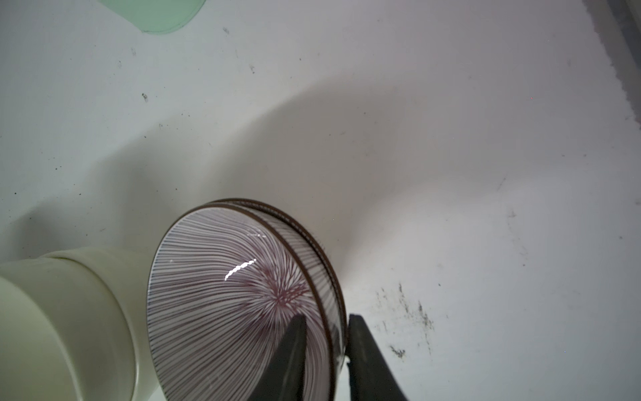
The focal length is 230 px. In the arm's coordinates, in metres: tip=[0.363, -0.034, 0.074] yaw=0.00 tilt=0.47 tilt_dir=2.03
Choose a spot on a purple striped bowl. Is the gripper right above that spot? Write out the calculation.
Purple striped bowl: at (236, 298)
Where the gripper would land: (344, 269)
Offset right in the image ≈ -0.061 m
Offset up in the image ≈ -0.008 m
Image right, in the arm's axes = (cos(yaw), sin(yaw)) = (cos(0.00), sin(0.00)) = (1.000, 0.000)
Image up, in the arm's axes = (-sin(yaw), cos(yaw)) = (0.000, 1.000)
Move = offset right × image right + offset up × image up = -0.061 × (1.000, 0.000) + (-0.008) × (0.000, 1.000) = (-0.061, -0.008) m
Goal = tip + move = (0.363, -0.034) + (-0.061, -0.008) = (0.302, -0.042) m
Length of the move = √((-0.061)² + (-0.008)²) = 0.062 m
Lined up (within 0.02 m)? 0.062 ≥ 0.02, so no
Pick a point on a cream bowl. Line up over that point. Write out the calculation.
Cream bowl: at (69, 312)
Where the gripper would land: (344, 269)
Offset right in the image ≈ -0.127 m
Offset up in the image ≈ -0.004 m
Image right, in the arm's axes = (cos(yaw), sin(yaw)) = (cos(0.00), sin(0.00)) = (1.000, 0.000)
Image up, in the arm's axes = (-sin(yaw), cos(yaw)) = (0.000, 1.000)
Move = offset right × image right + offset up × image up = -0.127 × (1.000, 0.000) + (-0.004) × (0.000, 1.000) = (-0.127, -0.004) m
Goal = tip + move = (0.363, -0.034) + (-0.127, -0.004) = (0.236, -0.038) m
Length of the move = √((-0.127)² + (-0.004)²) = 0.127 m
Already lined up (within 0.02 m)? 0.127 ≥ 0.02, so no
